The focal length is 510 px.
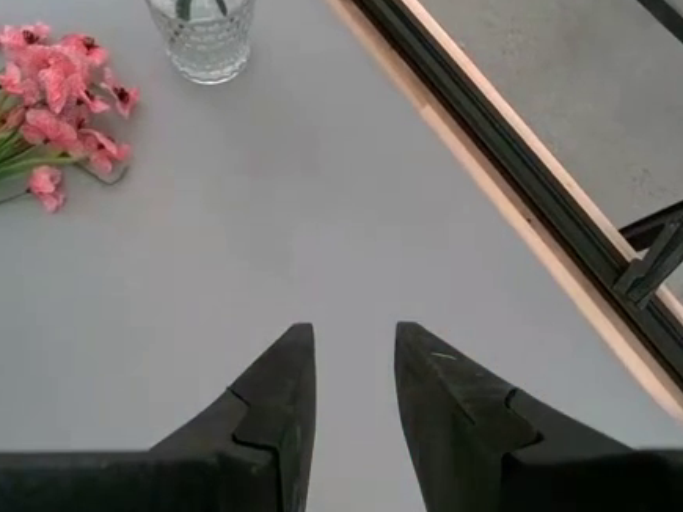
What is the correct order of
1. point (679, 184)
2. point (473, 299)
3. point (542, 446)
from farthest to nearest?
point (679, 184) → point (473, 299) → point (542, 446)

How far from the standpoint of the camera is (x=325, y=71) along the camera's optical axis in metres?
0.389

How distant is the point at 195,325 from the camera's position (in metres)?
0.318

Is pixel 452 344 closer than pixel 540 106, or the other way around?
pixel 452 344

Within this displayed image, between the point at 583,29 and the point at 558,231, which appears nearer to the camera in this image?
the point at 558,231

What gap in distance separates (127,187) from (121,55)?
0.109 meters

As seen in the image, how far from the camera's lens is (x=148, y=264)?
1.067 ft

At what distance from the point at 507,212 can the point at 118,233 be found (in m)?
0.273

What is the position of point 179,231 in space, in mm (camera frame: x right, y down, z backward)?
(-110, -16, -335)

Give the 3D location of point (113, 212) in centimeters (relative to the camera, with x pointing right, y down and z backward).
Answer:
(-15.4, -2.9, -33.2)

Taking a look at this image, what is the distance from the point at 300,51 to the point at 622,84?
5.147 ft

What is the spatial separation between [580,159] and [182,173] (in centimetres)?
143.9

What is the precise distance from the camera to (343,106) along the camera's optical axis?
383mm

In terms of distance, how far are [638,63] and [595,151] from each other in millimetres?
375

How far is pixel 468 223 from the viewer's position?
368 millimetres

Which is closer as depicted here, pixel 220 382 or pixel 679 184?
pixel 220 382

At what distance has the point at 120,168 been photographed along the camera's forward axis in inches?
13.35

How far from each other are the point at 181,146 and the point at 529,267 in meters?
0.260

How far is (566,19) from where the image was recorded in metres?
1.676

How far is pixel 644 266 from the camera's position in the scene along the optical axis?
13.89 inches

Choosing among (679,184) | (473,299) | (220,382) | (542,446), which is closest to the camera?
(542,446)

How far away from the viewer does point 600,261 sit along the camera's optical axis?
14.29 inches

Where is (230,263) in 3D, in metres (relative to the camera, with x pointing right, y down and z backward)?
(-0.075, 0.005, -0.334)
